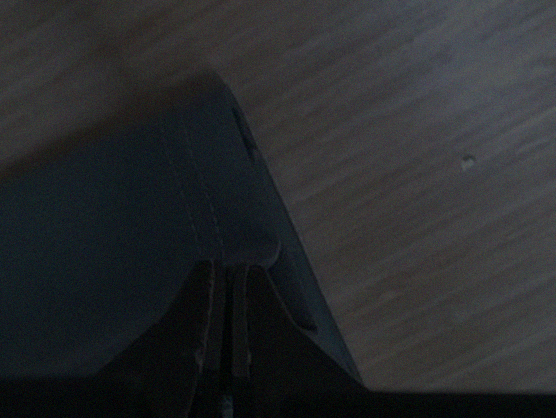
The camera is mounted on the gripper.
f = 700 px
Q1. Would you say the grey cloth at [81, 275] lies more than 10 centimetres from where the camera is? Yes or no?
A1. Yes

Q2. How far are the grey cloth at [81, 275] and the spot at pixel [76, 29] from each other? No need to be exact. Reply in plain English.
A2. Straight-line distance, the grey cloth at [81, 275] to the spot at pixel [76, 29]: 8 centimetres.

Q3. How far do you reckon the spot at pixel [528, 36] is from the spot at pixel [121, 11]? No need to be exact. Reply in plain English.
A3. Between the spot at pixel [528, 36] and the spot at pixel [121, 11], the distance is 12 centimetres.

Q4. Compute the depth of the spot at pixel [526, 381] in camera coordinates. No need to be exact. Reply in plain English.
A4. The camera sees the spot at pixel [526, 381] at a depth of 26 centimetres.

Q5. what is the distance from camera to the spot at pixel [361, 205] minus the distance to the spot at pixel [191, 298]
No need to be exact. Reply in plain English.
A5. From the camera, the spot at pixel [361, 205] is more distant than the spot at pixel [191, 298] by 11 centimetres.

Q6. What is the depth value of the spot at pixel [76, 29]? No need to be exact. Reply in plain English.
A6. Looking through the camera, the spot at pixel [76, 29] is about 19 centimetres away.

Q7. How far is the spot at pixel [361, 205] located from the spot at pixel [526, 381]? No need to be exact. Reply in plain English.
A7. The estimated distance from the spot at pixel [526, 381] to the spot at pixel [361, 205] is 10 centimetres.

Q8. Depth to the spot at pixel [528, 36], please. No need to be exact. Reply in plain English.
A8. The estimated depth of the spot at pixel [528, 36] from the camera is 21 centimetres.

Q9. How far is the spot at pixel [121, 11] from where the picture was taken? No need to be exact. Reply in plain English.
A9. The estimated depth of the spot at pixel [121, 11] from the camera is 19 centimetres.

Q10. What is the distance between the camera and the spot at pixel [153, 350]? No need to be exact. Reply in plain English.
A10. From where the picture was taken, the spot at pixel [153, 350] is about 9 centimetres away.

